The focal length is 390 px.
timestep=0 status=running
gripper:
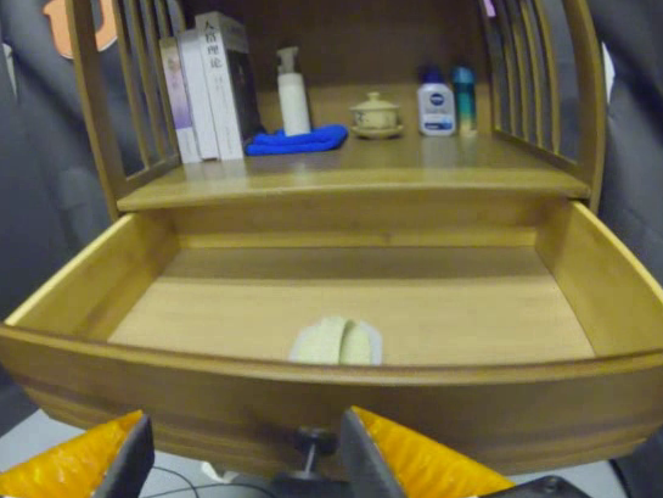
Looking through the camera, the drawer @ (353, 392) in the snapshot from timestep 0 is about 18 cm away.
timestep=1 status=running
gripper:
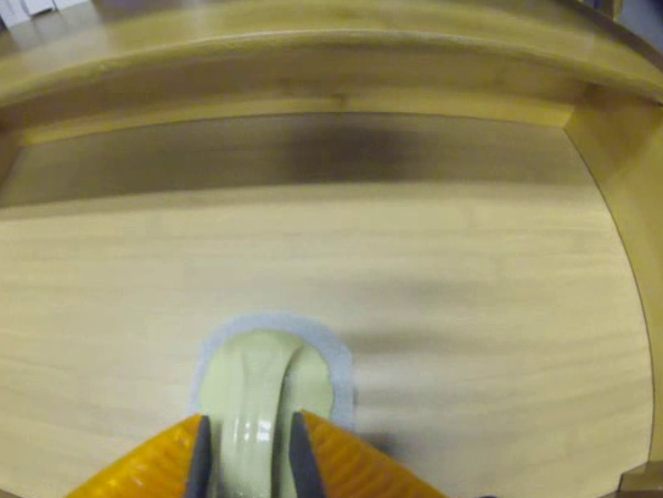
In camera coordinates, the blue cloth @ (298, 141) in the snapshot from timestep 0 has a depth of 59 cm.
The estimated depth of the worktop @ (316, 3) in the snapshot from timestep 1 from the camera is 17 cm.
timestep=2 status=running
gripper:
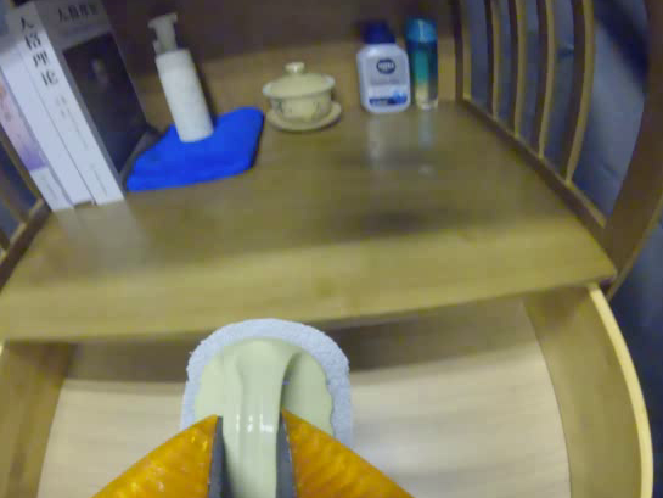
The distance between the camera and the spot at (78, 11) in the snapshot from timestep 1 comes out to 21 cm.
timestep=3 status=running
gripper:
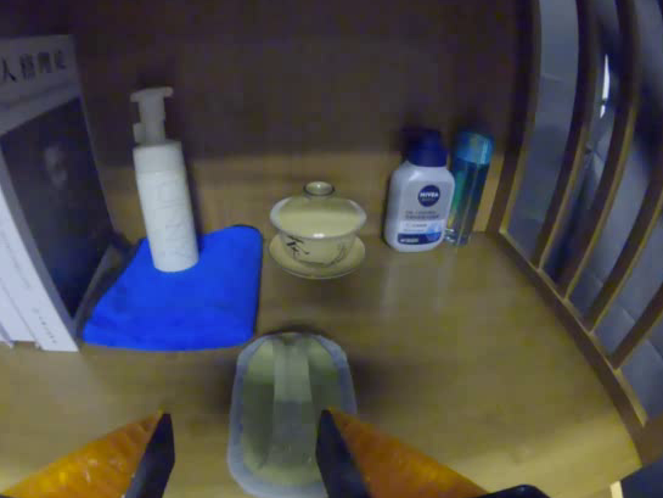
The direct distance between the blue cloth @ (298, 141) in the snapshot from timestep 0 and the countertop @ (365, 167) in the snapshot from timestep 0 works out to 17 cm.
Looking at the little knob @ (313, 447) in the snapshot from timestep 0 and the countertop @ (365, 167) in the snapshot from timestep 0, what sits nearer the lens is the little knob.
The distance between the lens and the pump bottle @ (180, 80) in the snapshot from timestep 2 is 39 cm.
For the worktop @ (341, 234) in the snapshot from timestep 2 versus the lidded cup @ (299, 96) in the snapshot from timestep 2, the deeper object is the lidded cup.
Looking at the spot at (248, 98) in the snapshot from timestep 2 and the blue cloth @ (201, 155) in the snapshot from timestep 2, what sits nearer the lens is the blue cloth @ (201, 155) in the snapshot from timestep 2.
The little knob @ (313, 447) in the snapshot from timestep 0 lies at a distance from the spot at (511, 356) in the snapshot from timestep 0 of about 21 cm.
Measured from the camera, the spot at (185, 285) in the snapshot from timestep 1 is 20 cm away.
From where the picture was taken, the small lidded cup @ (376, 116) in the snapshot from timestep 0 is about 61 cm away.
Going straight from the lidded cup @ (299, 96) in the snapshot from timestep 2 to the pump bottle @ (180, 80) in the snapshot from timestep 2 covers 14 cm.
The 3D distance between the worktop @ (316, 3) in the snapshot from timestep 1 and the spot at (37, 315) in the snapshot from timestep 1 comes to 26 cm.
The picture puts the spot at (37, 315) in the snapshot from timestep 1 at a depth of 18 cm.
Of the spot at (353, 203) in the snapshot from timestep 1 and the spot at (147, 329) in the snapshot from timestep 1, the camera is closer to the spot at (147, 329) in the snapshot from timestep 1.
